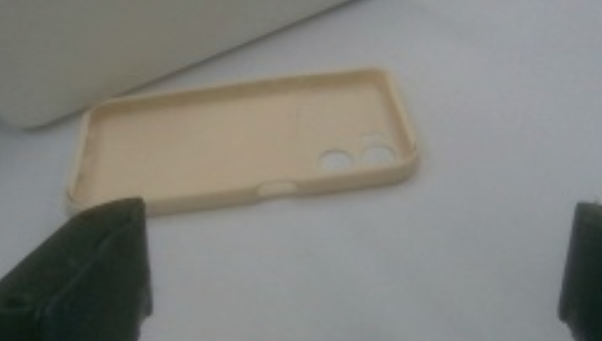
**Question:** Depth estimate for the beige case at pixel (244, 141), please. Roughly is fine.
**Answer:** 28 centimetres

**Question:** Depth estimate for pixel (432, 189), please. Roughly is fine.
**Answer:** 25 centimetres

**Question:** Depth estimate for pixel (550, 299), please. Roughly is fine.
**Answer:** 21 centimetres

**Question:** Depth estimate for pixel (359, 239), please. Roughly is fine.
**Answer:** 24 centimetres

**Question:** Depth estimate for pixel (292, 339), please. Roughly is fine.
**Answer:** 20 centimetres

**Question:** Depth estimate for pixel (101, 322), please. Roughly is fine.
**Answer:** 8 centimetres

